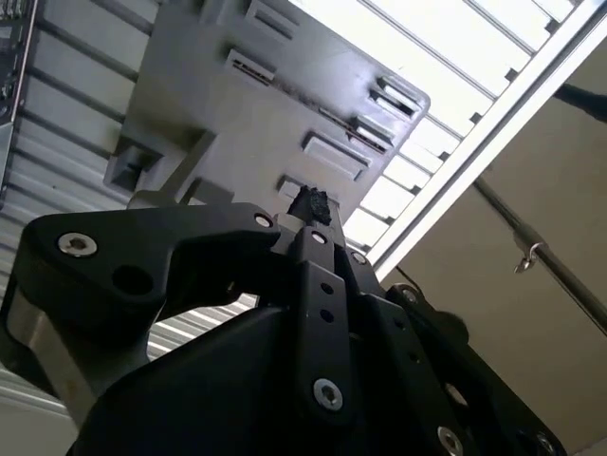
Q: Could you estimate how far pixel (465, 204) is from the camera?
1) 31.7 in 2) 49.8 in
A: 2)
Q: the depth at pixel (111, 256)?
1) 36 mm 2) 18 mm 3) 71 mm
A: 3)
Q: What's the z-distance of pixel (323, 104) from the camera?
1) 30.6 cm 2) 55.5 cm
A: 1)
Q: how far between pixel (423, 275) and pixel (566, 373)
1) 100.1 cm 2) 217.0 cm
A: 1)
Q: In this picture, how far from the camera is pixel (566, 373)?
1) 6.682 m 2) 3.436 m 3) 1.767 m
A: 3)
